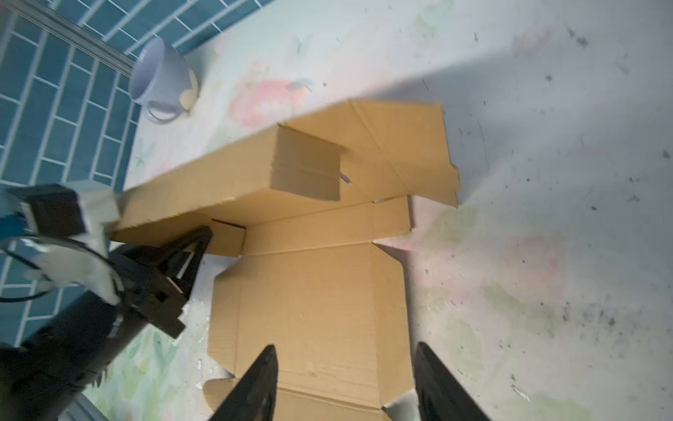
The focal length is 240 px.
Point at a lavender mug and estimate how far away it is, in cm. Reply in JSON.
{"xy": [160, 80], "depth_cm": 41.2}
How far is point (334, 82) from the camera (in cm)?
31.3
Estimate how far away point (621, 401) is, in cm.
14.8
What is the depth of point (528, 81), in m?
0.205
